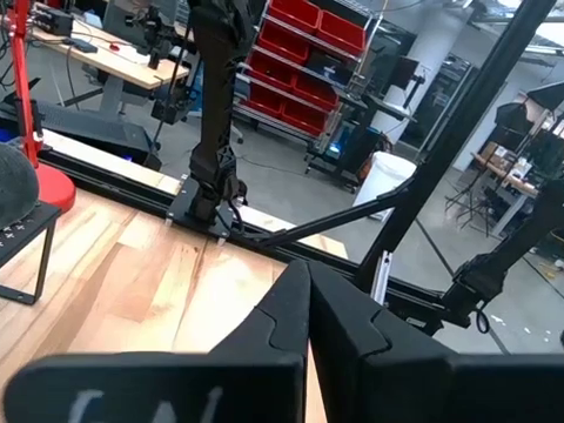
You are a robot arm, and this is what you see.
- Say which is more distant from the camera: pixel (432,219) or pixel (227,225). Answer in a sentence.
- In terms of distance to the camera, between pixel (432,219) and pixel (227,225) the larger belongs to pixel (432,219).
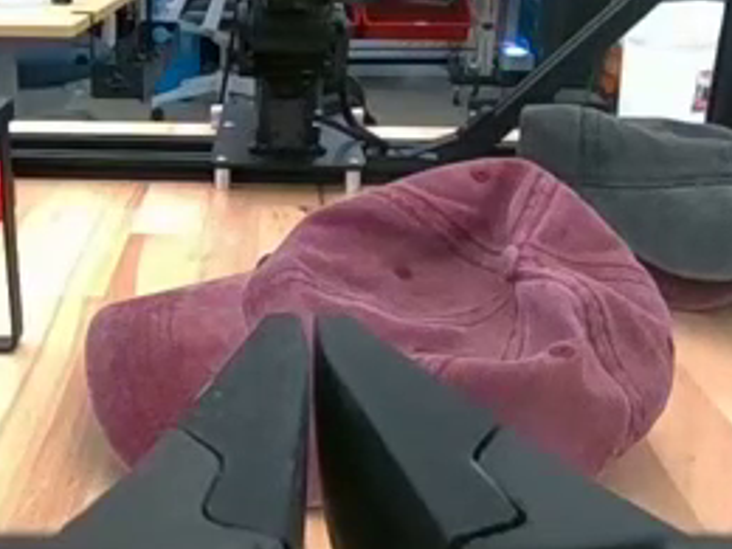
- Say which is more distant from the camera: pixel (443,327) or pixel (60,83). Answer in a sentence.
- In terms of distance to the camera, between pixel (443,327) and pixel (60,83) the larger belongs to pixel (60,83).
